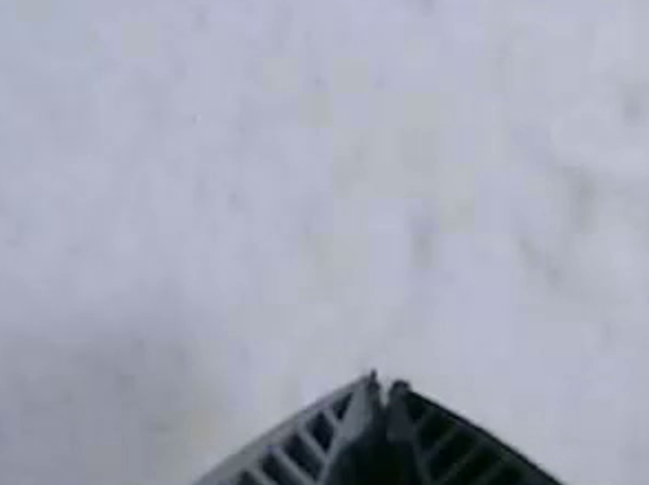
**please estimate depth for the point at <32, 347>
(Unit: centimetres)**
About 14.8 cm

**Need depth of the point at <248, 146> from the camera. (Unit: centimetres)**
About 15.8 cm

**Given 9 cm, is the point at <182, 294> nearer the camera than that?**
Nope

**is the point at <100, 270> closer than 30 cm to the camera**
Yep

